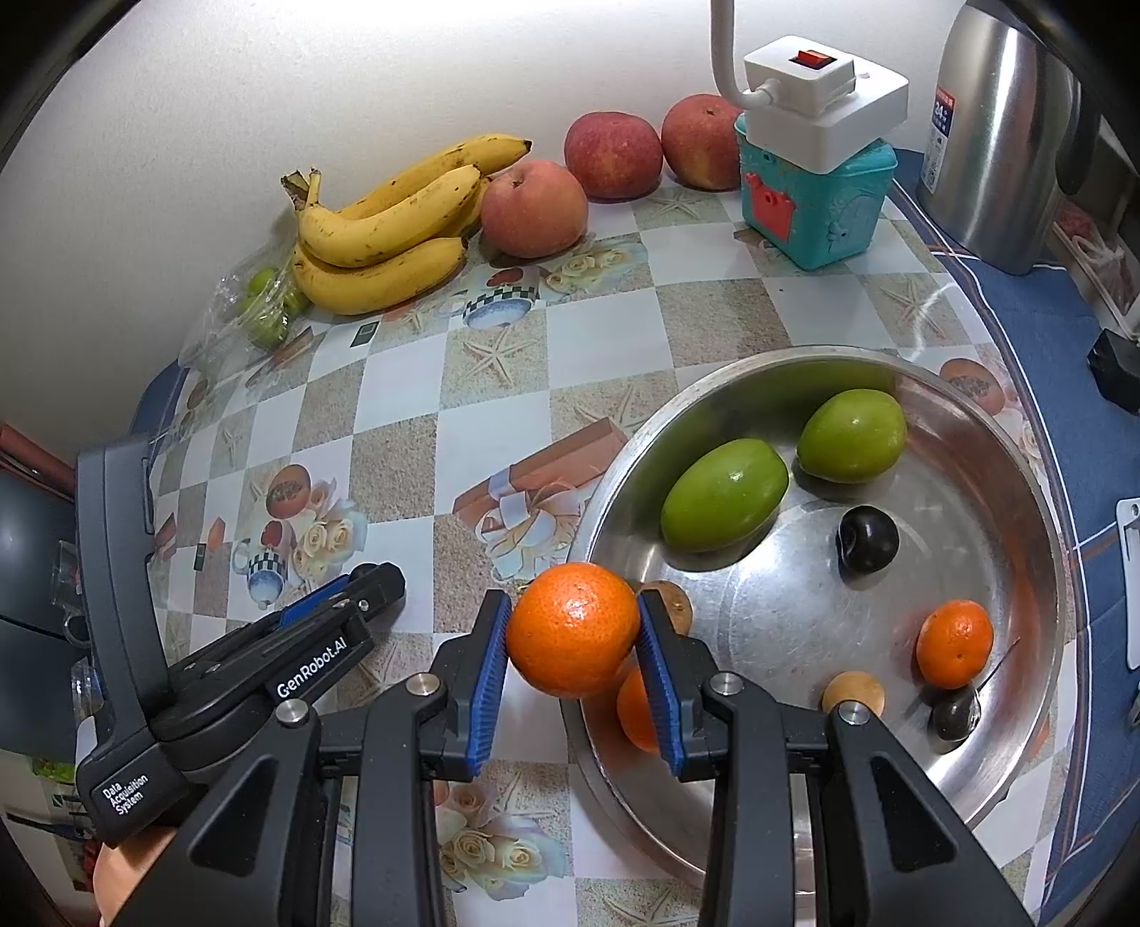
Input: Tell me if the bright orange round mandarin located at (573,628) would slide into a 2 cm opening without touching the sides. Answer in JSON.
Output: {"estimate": false}
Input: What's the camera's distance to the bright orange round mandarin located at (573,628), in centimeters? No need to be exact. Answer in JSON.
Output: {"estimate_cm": 10}
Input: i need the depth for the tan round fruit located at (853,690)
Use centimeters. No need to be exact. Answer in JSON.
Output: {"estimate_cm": 13}
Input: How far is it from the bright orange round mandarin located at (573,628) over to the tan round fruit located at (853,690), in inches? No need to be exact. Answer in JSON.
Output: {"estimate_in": 5}
